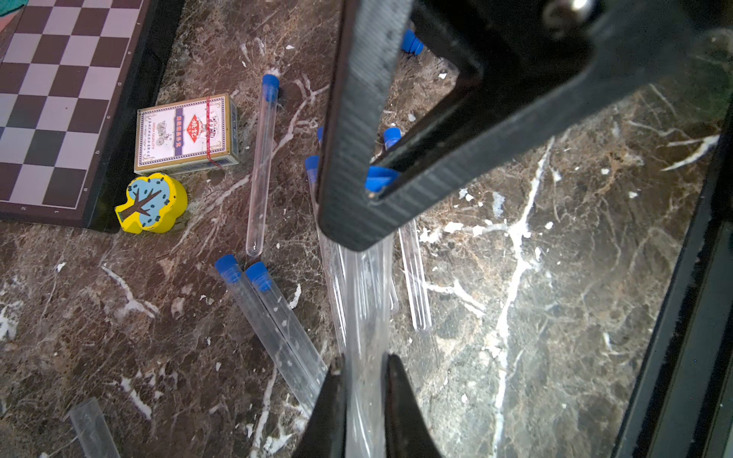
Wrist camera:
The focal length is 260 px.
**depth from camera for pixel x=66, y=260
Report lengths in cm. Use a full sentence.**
The estimated depth of pixel x=66, y=260 from the camera is 23.6cm.

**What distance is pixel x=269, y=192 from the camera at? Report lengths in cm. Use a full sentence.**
Looking through the camera, pixel x=269, y=192 is about 23.6cm away.

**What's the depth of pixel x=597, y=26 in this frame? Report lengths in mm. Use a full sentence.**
In this image, the depth of pixel x=597, y=26 is roughly 43mm.

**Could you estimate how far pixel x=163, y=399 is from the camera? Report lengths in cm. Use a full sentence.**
The range from the camera to pixel x=163, y=399 is 20.5cm.

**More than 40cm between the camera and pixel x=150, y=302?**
nope

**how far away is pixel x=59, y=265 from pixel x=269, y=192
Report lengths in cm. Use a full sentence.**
The estimated distance from pixel x=59, y=265 to pixel x=269, y=192 is 20.3cm.

